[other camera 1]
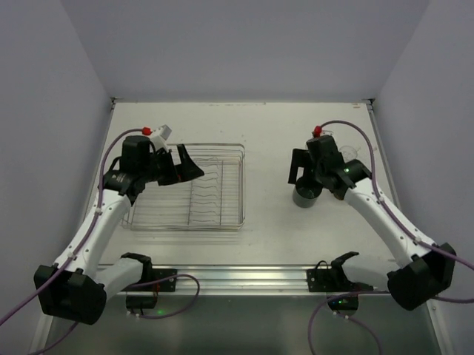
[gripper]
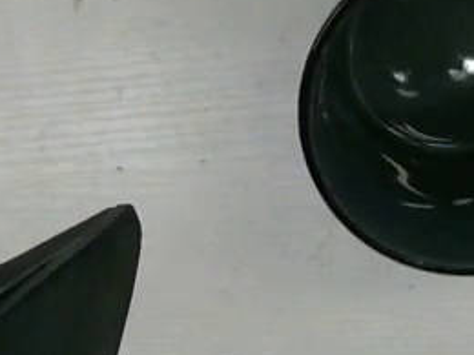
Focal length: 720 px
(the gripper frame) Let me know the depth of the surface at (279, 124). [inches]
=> approximately 10.8 inches
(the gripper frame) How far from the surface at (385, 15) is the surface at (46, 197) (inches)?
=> approximately 6.2 inches
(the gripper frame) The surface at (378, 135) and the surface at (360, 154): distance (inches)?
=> approximately 1.0 inches
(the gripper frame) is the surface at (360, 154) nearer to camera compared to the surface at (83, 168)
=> yes
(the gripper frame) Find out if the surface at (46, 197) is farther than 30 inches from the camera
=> no
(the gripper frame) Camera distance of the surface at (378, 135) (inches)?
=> approximately 10.0 inches
